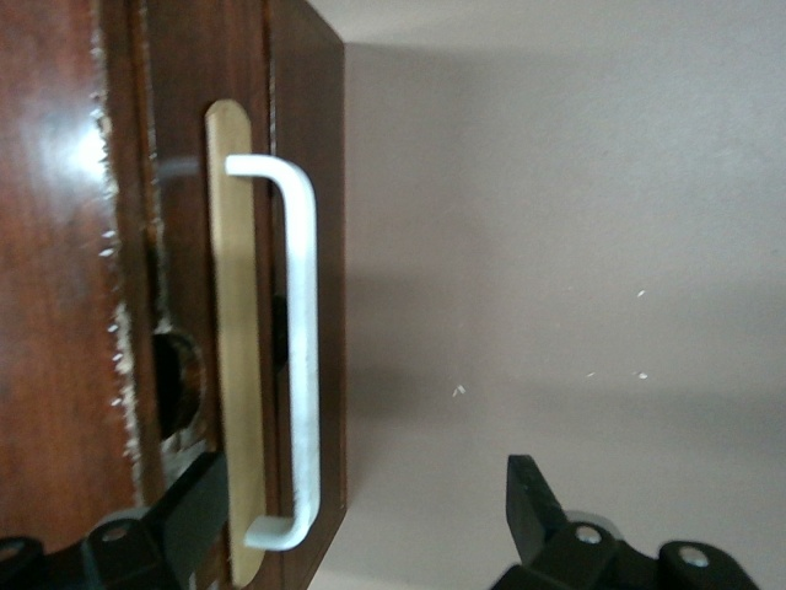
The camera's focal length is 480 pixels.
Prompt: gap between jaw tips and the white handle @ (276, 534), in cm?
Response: ~7.3 cm

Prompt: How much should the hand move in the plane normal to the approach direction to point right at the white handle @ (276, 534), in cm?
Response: left by 4.2 cm; down by 4.4 cm

